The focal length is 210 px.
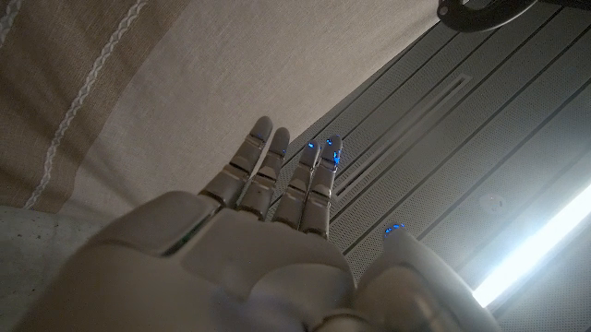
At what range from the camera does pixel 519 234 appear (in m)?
1.041

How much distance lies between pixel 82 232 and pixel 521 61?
2.281 metres

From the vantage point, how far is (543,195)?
41.70 inches

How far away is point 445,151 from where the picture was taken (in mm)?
1275

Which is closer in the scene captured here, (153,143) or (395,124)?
(153,143)

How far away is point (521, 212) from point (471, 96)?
0.690 metres

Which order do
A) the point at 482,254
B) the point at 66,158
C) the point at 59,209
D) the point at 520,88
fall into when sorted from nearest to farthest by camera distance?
the point at 66,158, the point at 59,209, the point at 482,254, the point at 520,88

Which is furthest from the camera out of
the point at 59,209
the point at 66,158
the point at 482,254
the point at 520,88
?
the point at 520,88

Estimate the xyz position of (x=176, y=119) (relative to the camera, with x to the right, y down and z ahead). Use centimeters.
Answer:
(-31.4, -12.9, 53.3)

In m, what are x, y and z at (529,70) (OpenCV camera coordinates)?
(1.406, -0.580, 1.262)

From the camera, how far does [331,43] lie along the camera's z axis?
60.7cm

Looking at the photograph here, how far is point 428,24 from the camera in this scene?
74.0cm

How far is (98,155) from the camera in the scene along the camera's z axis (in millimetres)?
497

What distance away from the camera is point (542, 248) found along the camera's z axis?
1.007 m

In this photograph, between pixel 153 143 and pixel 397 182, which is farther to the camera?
pixel 397 182

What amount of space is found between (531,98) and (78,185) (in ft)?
6.828

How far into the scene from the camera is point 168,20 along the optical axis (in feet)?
1.330

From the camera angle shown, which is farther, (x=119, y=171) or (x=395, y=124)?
(x=395, y=124)

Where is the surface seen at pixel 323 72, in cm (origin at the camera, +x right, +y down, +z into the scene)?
(7.9, -29.7, 65.7)

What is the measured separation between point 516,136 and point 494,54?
1.807 ft

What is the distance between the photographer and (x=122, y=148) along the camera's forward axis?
0.512 meters

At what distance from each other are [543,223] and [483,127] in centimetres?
54.1

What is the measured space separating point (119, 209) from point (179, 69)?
443 millimetres
